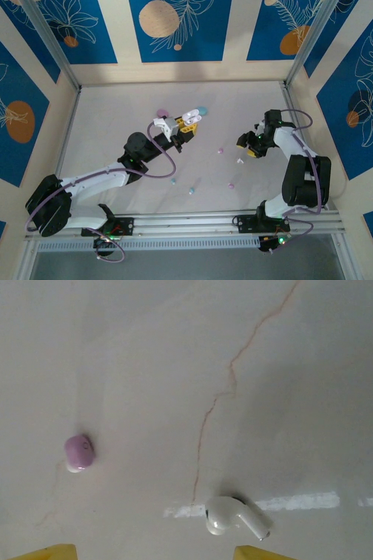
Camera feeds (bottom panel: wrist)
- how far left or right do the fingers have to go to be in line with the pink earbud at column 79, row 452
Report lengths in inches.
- Just about 2 in to the left.
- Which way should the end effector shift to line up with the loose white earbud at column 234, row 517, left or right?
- Right for the loose white earbud at column 234, row 517.
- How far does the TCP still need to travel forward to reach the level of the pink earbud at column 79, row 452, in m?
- Looks like 0.09 m.
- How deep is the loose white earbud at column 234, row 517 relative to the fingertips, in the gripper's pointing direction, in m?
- Around 0.05 m forward.
